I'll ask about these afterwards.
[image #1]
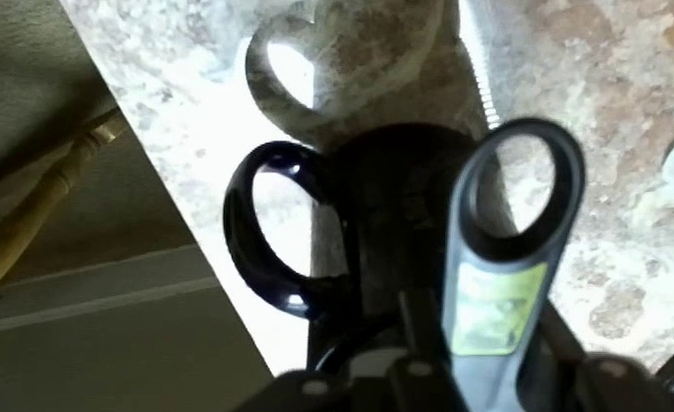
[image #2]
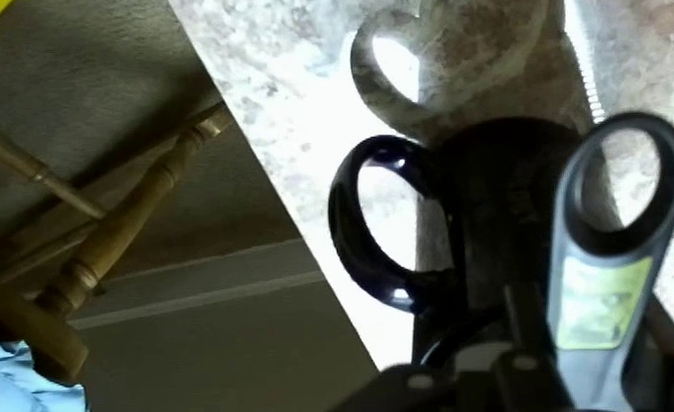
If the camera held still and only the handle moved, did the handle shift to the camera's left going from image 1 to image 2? No.
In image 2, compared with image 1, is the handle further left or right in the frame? Right.
